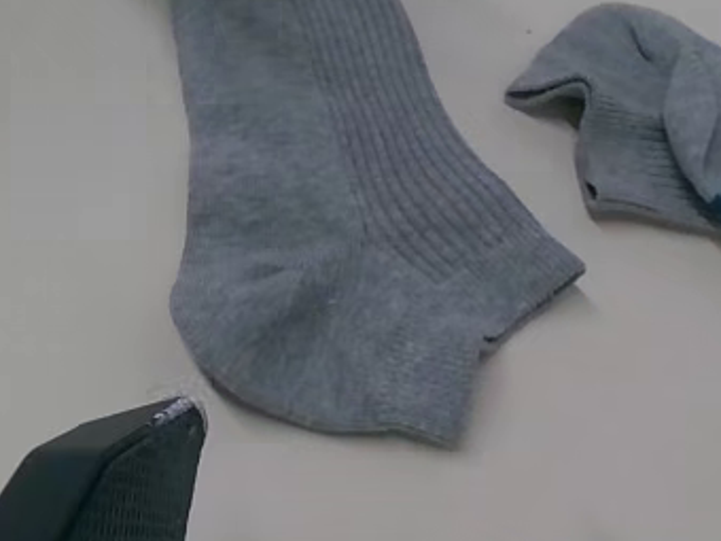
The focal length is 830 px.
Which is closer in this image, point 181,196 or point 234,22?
point 181,196

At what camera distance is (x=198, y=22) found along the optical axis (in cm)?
24.9

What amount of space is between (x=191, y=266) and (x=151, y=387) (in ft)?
0.10

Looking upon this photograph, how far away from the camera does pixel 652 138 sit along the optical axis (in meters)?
0.24

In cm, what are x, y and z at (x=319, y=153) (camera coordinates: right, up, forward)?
(-1.1, 3.0, 22.3)

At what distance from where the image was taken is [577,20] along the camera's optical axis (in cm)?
26.7

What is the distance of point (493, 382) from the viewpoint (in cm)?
19.0

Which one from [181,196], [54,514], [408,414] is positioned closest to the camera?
[54,514]

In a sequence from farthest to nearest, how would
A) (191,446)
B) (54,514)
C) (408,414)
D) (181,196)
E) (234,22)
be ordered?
(234,22), (181,196), (408,414), (191,446), (54,514)

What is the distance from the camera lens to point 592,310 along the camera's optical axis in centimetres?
20.5

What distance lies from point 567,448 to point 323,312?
0.209 feet

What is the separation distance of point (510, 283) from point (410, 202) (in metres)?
0.03

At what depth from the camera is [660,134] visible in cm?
23.9

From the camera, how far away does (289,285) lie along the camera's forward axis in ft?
0.63

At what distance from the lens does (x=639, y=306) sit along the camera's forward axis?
0.681ft

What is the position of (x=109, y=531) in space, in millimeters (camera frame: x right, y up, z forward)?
(-22, -23, 74)

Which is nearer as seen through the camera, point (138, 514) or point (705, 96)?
point (138, 514)

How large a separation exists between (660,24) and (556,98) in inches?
1.89

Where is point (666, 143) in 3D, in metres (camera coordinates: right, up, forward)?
(0.089, 0.037, 0.238)

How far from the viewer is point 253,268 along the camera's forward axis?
0.646 feet

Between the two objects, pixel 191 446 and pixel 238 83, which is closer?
pixel 191 446

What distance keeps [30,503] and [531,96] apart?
205mm
